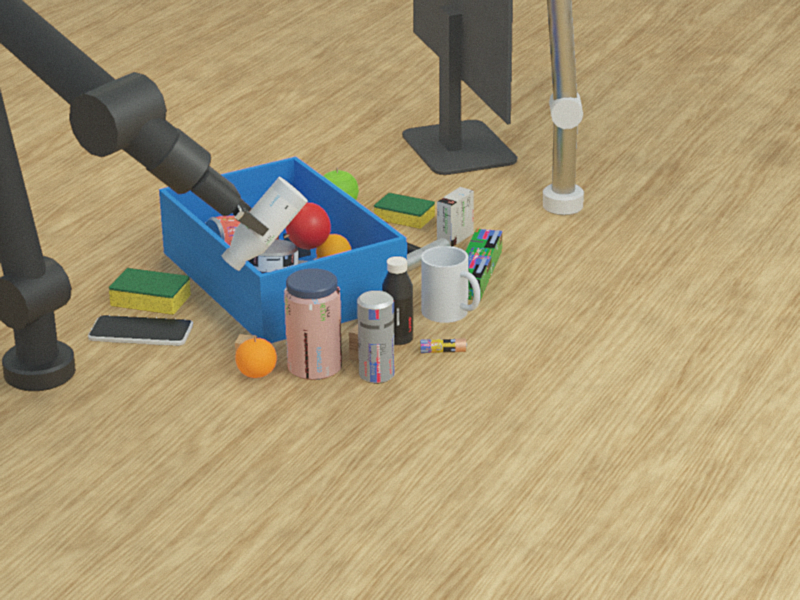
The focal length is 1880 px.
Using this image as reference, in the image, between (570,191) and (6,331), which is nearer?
(6,331)

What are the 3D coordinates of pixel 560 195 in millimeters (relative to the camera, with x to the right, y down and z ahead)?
(283, -185, 3328)

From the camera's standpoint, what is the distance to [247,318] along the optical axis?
2.963 meters

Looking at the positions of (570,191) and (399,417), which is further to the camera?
(570,191)

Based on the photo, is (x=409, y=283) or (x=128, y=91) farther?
(x=409, y=283)

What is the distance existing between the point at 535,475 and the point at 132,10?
211.4 centimetres

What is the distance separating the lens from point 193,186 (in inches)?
93.49

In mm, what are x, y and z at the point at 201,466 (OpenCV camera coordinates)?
(-277, 232, 2630)

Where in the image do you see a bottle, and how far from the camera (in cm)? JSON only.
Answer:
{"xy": [401, 299], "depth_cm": 289.1}

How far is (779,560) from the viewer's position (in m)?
2.418

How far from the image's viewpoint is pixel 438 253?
9.883ft

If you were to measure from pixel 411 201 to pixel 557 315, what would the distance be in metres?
0.440

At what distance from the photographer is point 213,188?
2375mm

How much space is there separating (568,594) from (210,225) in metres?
1.040

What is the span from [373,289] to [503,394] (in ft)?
1.064

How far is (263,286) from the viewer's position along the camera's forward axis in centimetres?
288.7

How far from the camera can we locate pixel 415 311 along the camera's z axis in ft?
9.928

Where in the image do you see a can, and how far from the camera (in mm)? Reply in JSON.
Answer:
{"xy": [276, 257], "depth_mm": 3017}

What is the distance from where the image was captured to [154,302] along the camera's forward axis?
119.01 inches
